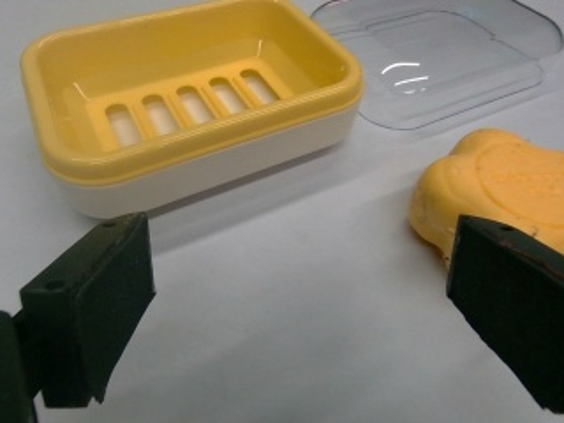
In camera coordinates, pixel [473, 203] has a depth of one hundred twenty-seven millimetres.
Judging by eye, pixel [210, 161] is one hundred thirty-nine millimetres from the camera.
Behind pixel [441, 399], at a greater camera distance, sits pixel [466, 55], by one hundred twenty-two millimetres.
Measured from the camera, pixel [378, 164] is one hundred seventy-nine millimetres away.
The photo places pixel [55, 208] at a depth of one hundred fifty-one millimetres.
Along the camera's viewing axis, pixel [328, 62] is one hundred seventy-three millimetres out.
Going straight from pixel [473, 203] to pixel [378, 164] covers fifty-eight millimetres.
